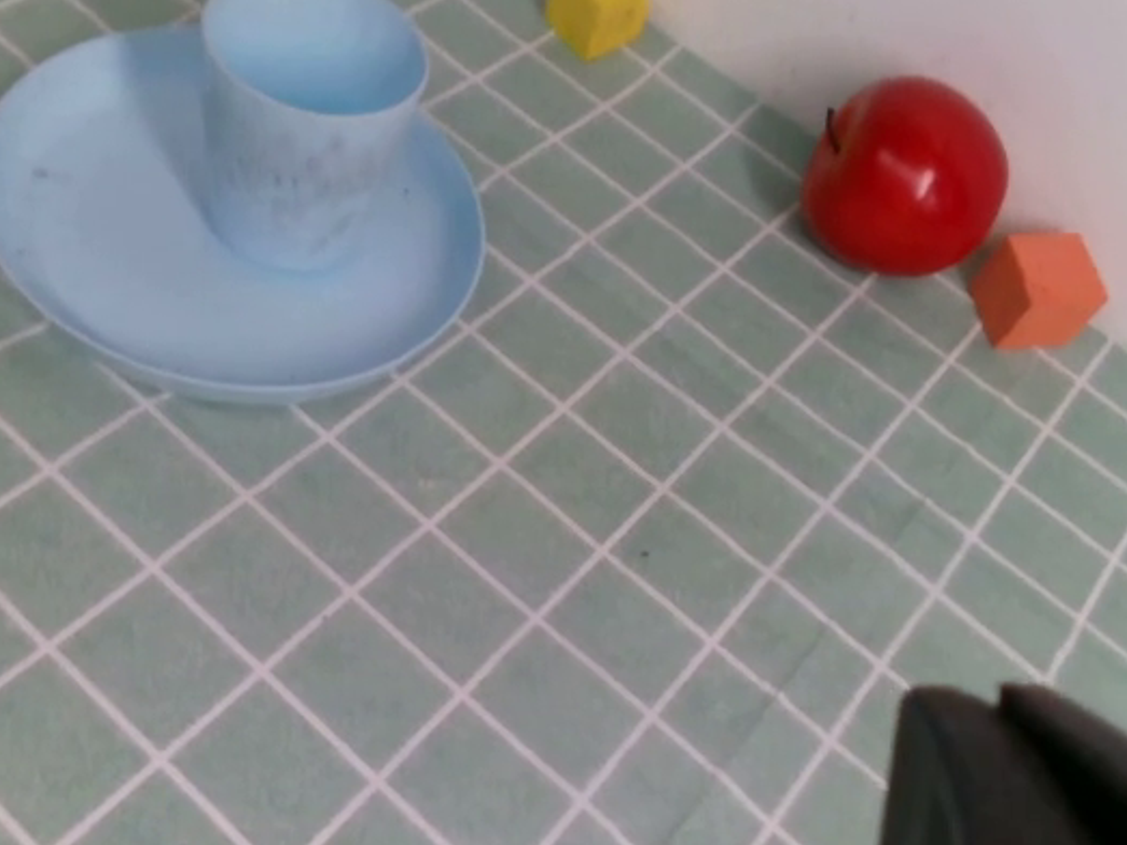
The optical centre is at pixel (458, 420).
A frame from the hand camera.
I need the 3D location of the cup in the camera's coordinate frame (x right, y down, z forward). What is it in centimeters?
(-5.2, -13.0, 47.1)
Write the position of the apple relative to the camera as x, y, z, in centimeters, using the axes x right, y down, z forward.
(18.0, -9.4, 53.2)
